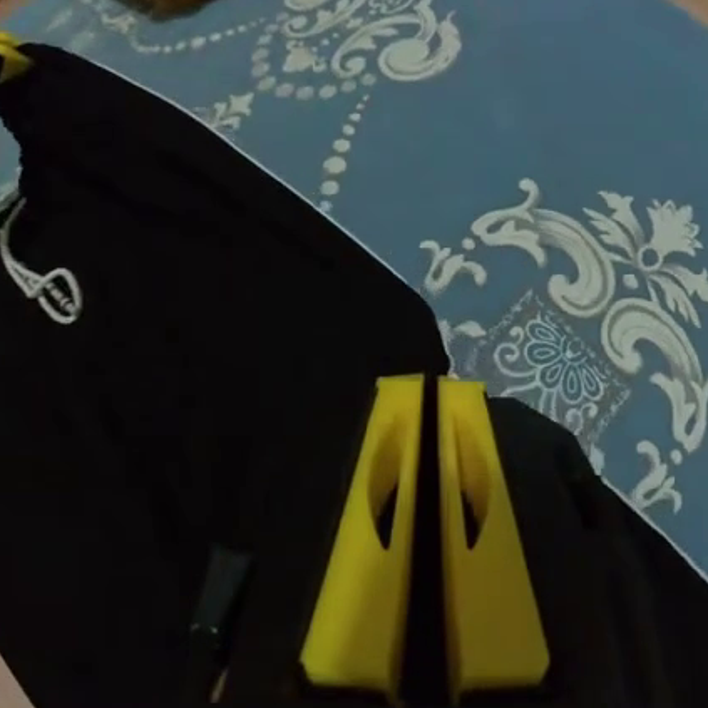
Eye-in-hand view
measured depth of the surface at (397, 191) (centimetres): 41
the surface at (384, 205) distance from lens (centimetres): 40
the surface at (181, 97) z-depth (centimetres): 48
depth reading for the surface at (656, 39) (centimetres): 42
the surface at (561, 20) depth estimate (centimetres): 44
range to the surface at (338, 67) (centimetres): 46
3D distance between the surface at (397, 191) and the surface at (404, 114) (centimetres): 9
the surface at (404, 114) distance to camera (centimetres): 43
